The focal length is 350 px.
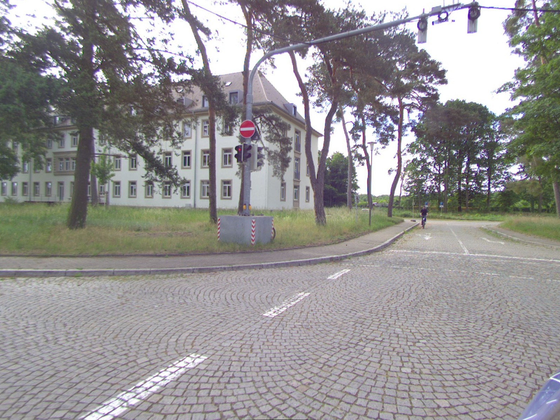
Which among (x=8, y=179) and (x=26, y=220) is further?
(x=8, y=179)

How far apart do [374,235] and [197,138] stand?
2907cm

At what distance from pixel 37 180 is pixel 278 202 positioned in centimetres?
4035

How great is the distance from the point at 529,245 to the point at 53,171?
5882 cm

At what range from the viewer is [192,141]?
41582 mm

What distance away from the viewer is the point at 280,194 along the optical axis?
40.5 meters

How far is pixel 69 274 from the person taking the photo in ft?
24.8

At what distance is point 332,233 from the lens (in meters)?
15.6

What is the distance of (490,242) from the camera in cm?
1634

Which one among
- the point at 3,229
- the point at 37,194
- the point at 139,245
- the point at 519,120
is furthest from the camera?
the point at 37,194

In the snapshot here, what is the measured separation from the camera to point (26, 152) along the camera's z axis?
45.9 meters

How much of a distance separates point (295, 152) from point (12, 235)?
1403 inches

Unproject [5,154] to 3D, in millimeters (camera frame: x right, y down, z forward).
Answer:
(-35669, -6937, 45348)

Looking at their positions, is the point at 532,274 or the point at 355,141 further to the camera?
the point at 355,141

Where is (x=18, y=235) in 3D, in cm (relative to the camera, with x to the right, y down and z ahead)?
(-856, 80, 1142)

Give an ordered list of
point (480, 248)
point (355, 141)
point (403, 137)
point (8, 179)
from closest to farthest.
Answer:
point (480, 248), point (355, 141), point (403, 137), point (8, 179)

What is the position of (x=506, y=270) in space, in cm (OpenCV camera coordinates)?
(565, 145, 864)

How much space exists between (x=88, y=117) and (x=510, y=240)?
19752 millimetres

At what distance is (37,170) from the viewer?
54310mm

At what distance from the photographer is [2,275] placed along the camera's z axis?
724cm

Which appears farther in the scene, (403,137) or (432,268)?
(403,137)

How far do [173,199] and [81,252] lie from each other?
113 feet

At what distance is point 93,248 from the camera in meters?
9.88
